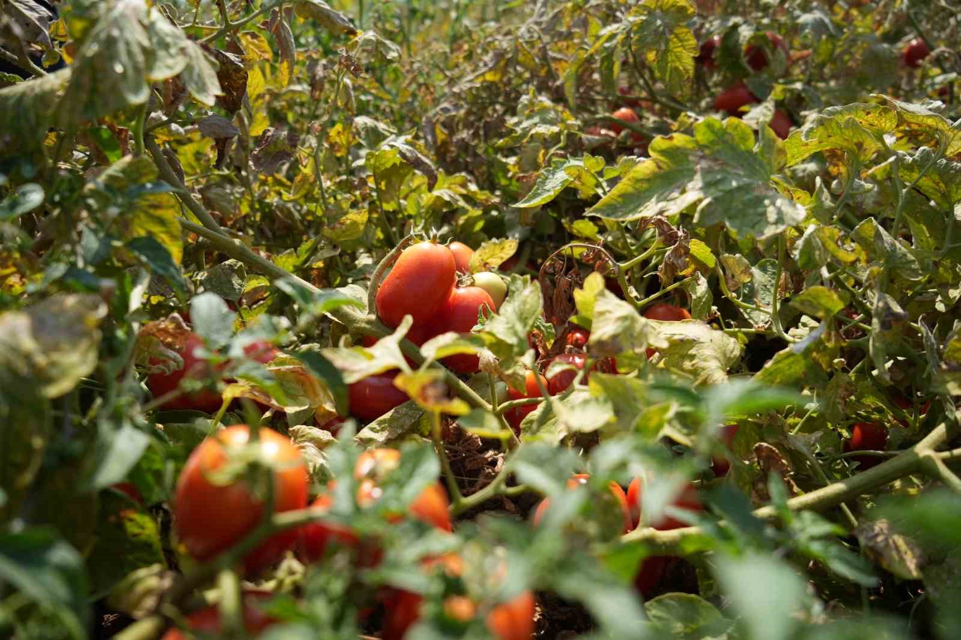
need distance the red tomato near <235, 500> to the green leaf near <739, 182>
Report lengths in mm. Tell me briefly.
Looks like 311 mm.

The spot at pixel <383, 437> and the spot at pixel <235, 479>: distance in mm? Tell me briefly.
About 205 mm.

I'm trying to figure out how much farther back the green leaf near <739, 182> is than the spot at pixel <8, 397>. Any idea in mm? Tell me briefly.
Just about 144 mm.

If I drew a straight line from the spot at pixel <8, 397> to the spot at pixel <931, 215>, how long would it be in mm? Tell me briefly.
My estimate is 561 mm.

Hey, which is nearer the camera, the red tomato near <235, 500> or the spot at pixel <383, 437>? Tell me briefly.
The red tomato near <235, 500> is the nearer one.

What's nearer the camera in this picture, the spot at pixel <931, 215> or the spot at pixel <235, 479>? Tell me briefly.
I'd say the spot at pixel <235, 479>.

